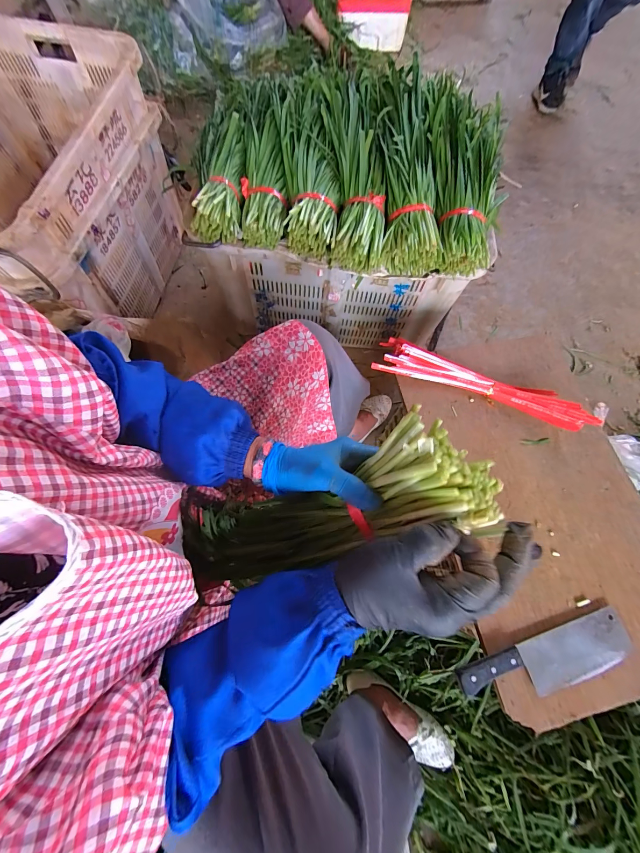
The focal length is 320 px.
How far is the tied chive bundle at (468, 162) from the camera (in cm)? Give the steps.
Edges: (451, 76), (467, 276)
Actual size ≈ 39.8 cm
Apparent size = √((467 − 451)² + (276 − 76)²) = 201 px
Depth = focal length × actual size / apparent size = 320 × 39.8 / 201 = 63.4 cm
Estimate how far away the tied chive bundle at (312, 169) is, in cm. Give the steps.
Edges: (304, 79), (316, 260)
Actual size ≈ 35.9 cm
Apparent size = √((316 − 304)² + (260 − 79)²) = 181 px
Depth = focal length × actual size / apparent size = 320 × 35.9 / 181 = 63.5 cm
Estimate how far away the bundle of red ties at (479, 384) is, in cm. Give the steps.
Edges: (385, 354), (603, 422)
Actual size ≈ 43.1 cm
Apparent size = √((603 − 385)² + (422 − 354)²) = 228 px
Depth = focal length × actual size / apparent size = 320 × 43.1 / 228 = 60.5 cm
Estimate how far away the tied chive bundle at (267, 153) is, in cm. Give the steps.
Edges: (263, 78), (266, 249)
Actual size ≈ 34.8 cm
Apparent size = √((266 − 263)² + (249 − 78)²) = 171 px
Depth = focal length × actual size / apparent size = 320 × 34.8 / 171 = 65.1 cm
